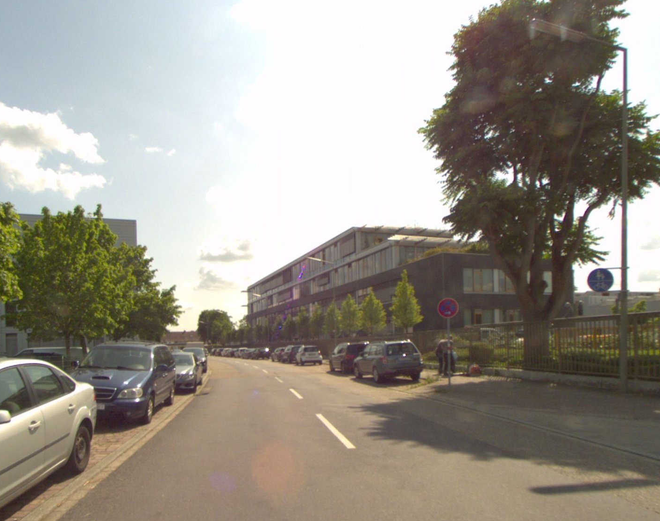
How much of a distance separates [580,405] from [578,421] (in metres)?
2.01

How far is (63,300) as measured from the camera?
16704 mm

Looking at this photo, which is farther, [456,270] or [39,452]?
[456,270]

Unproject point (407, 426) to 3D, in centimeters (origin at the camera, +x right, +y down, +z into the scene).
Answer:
(155, 334, 842)

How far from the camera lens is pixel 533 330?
1629cm

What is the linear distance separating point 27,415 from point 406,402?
1021 cm

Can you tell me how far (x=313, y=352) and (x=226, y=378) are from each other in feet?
37.8

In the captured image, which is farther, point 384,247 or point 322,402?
point 384,247

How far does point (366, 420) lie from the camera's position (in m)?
8.89

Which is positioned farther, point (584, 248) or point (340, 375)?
point (340, 375)

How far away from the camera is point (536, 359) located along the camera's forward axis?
1604cm

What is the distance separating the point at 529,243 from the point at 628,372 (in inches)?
226

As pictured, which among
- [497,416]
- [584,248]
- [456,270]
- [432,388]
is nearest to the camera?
[497,416]

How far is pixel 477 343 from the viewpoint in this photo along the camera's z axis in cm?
1809

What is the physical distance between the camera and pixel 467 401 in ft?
38.4

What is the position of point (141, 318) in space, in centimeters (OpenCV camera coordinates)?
(-1391, 408, 2957)

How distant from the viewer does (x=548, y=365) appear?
14.1 m

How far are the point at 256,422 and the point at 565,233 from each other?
13.8 metres

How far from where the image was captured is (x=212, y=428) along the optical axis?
818cm

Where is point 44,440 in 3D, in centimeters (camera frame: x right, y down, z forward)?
(-295, 180, 376)

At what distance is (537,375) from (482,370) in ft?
10.2

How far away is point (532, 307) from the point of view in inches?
631

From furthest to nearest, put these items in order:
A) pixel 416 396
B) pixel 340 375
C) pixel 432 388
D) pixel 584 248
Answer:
pixel 340 375 → pixel 584 248 → pixel 432 388 → pixel 416 396
